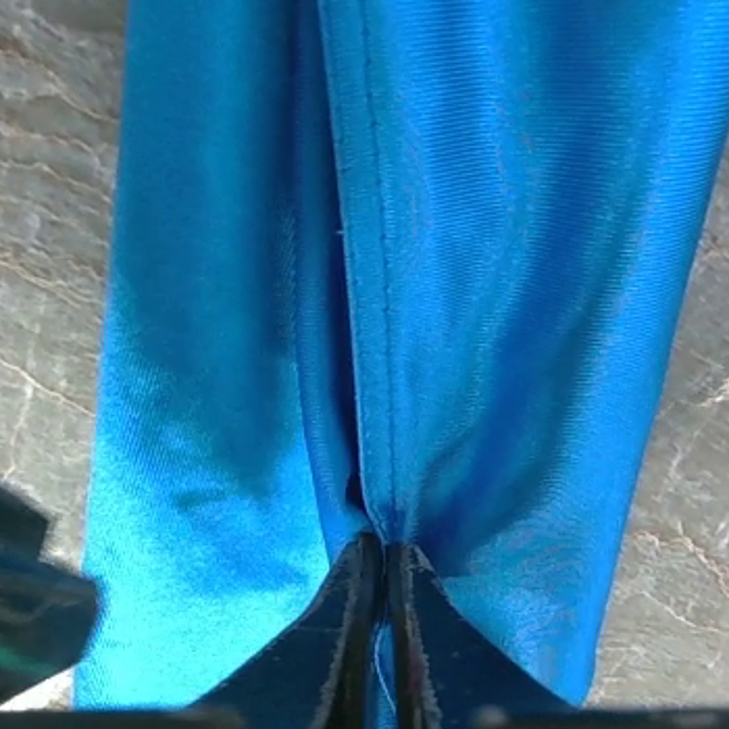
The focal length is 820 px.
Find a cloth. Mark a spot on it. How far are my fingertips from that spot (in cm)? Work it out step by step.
Where the fingertips would meet: at (381, 562), depth: about 14.9 cm
Cloth: at (417, 169), depth: about 12.0 cm
Ahead = object depth - fingertip depth = 12.0 - 14.9 = -2.9 cm
Right of the fingertips: about 0.6 cm
Down from the fingertips: about -6.2 cm
Distance = sqrt(ahead^2 + right^2 + down^2) = sqrt((-2.9)^2 + 0.6^2 + (-6.2)^2) = 6.9 cm
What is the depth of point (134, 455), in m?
0.141
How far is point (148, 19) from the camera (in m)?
0.114
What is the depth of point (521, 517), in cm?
14.1
